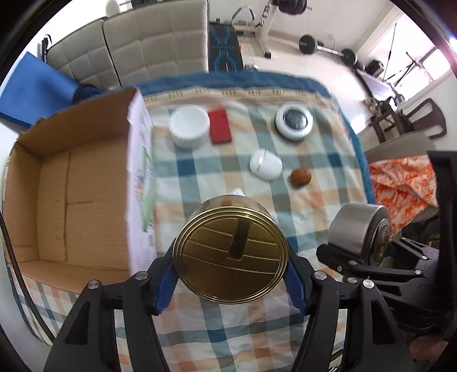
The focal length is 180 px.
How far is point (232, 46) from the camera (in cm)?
110.6
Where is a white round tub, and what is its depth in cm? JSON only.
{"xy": [189, 126], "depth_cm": 25.4}
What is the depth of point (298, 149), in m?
0.297
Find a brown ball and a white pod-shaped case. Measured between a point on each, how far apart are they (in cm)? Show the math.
Brown ball: pixel (300, 177), depth ≈ 26.9 cm
White pod-shaped case: pixel (266, 165), depth ≈ 27.9 cm
Difference in the image plane ≈ 6.0 cm
Depth difference = 27.9 − 26.9 = 1.0 cm
Total distance = √(difference in the image plane² + depth difference²) = √(6.0² + 1.0²) = 6.1 cm
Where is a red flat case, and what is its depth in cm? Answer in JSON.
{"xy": [219, 126], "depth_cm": 27.8}
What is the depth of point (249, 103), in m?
0.299
